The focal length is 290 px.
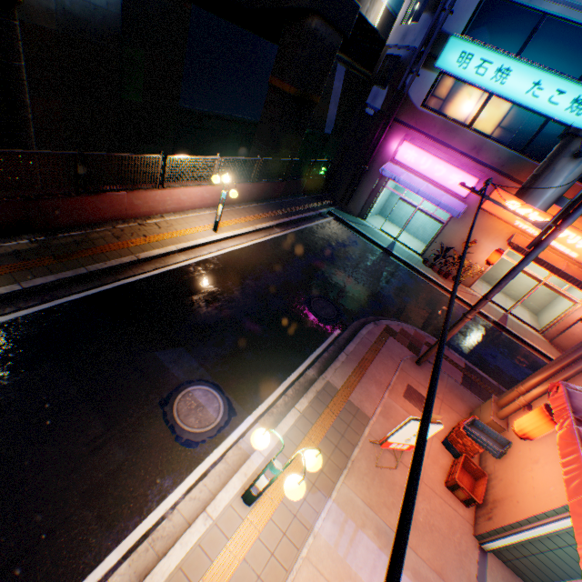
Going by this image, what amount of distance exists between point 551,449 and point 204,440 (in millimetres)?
7157

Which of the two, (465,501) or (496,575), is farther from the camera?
(465,501)

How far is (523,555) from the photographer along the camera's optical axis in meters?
5.77

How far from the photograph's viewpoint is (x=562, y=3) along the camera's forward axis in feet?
38.4

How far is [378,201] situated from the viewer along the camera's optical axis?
19688 millimetres

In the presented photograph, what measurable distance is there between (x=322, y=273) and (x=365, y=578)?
955 cm

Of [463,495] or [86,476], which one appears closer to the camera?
[86,476]

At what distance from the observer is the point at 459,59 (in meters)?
13.9

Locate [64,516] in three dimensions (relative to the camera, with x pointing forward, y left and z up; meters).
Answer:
(4.37, 3.41, -3.39)

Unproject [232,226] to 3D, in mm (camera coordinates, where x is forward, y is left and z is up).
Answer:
(12297, 2479, 2709)

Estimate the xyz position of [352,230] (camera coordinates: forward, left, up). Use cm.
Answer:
(1786, -377, 371)

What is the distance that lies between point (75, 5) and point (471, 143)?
66.5ft

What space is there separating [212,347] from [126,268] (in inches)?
142

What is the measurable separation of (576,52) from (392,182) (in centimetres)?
928

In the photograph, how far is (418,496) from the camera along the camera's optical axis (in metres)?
6.48

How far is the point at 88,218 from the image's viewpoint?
886 centimetres

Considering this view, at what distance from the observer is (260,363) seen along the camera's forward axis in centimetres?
783

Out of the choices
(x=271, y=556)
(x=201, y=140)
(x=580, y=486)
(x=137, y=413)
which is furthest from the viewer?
(x=201, y=140)

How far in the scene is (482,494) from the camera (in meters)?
6.86

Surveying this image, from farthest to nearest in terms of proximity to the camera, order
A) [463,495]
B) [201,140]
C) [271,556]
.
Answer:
[201,140] > [463,495] > [271,556]

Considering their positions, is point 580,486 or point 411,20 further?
point 411,20

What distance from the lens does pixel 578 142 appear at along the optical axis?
6027 millimetres

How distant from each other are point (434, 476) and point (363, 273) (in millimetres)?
8886
